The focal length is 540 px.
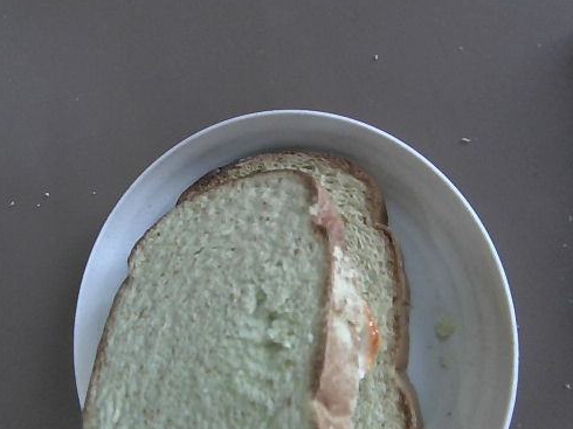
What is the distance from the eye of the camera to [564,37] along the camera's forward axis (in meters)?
0.238

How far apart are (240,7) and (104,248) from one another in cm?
14.9

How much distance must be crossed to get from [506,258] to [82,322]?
0.201 meters

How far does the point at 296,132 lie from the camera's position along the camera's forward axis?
0.818 ft

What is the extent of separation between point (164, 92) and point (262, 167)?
90mm

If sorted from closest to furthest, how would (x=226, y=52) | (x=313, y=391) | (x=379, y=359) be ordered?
(x=313, y=391), (x=379, y=359), (x=226, y=52)

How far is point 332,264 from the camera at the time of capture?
146 millimetres

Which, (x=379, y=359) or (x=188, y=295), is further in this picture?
(x=379, y=359)

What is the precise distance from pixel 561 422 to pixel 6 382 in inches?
11.48

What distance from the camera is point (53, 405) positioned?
29.8 centimetres

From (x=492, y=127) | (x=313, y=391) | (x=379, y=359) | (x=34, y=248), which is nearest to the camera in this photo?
(x=313, y=391)

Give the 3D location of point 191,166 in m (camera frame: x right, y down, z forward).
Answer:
(-0.047, -0.024, 0.268)

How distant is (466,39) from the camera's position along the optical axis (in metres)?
0.252

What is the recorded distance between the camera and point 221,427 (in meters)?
0.143

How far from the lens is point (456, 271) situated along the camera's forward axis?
228 millimetres

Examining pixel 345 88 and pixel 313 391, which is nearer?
pixel 313 391

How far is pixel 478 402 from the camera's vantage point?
21.2 cm

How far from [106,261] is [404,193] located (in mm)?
151

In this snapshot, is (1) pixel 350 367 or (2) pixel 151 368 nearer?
(1) pixel 350 367

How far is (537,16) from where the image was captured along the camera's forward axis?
243 millimetres

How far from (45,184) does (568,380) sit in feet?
0.966

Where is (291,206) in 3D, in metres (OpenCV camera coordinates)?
(0.002, -0.002, 0.163)

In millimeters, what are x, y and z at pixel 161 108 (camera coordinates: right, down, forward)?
(-71, -60, 306)
